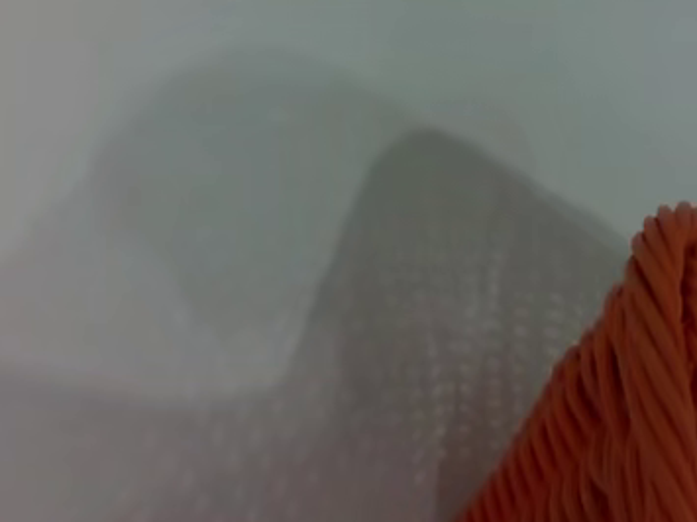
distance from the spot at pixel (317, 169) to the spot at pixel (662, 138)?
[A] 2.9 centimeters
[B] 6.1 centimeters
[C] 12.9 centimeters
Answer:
C
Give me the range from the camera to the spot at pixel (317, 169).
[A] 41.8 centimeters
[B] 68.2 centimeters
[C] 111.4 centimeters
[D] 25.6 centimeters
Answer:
D
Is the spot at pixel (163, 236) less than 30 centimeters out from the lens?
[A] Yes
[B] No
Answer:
A
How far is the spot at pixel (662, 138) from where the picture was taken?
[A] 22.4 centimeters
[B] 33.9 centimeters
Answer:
B
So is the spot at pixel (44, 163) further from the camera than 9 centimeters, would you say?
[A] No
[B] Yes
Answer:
B
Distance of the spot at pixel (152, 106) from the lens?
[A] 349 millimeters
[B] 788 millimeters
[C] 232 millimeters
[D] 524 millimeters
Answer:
C
